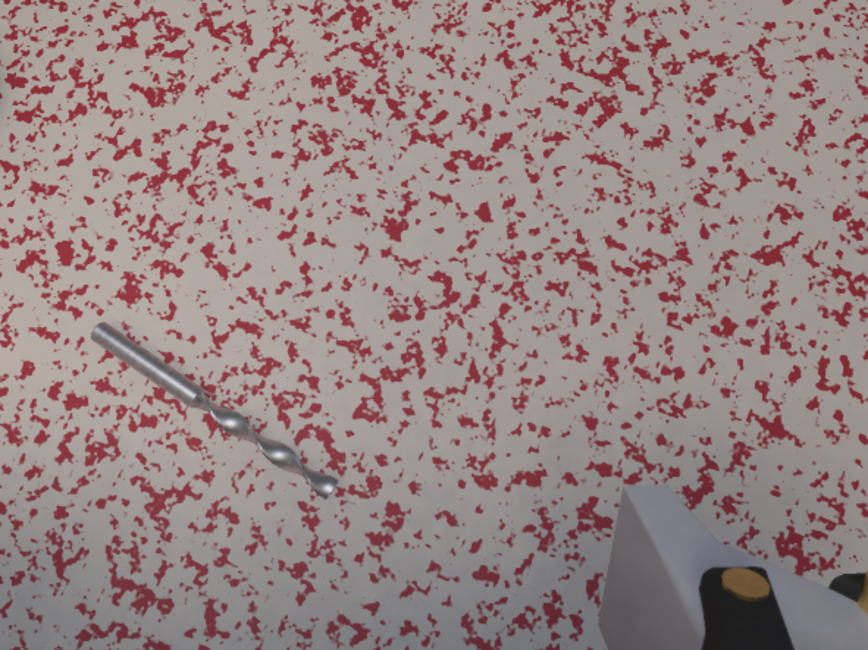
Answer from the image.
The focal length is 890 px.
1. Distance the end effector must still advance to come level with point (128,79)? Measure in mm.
112 mm.
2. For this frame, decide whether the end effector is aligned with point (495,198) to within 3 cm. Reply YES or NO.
NO.
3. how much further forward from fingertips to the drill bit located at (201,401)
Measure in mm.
59 mm.
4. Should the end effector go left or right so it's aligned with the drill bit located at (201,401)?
Left.
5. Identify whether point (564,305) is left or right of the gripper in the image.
Right.
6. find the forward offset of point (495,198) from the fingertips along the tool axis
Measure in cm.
8.8 cm.
